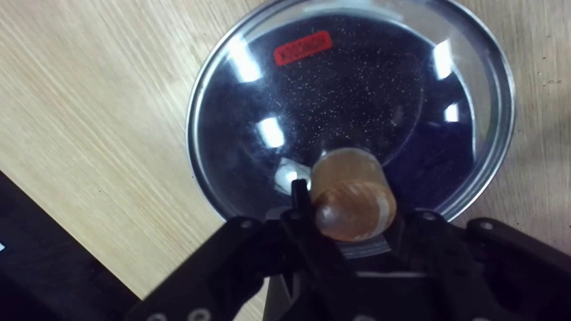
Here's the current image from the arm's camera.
Of the lid seen at (357, 89) and the knob seen at (352, 196), the one in front from the camera's view is the knob.
Measured from the camera, the farther of the spot at (316, 184) and the spot at (117, 128) is the spot at (117, 128).
The z-distance from the camera to the spot at (452, 216) is 19.9 cm.
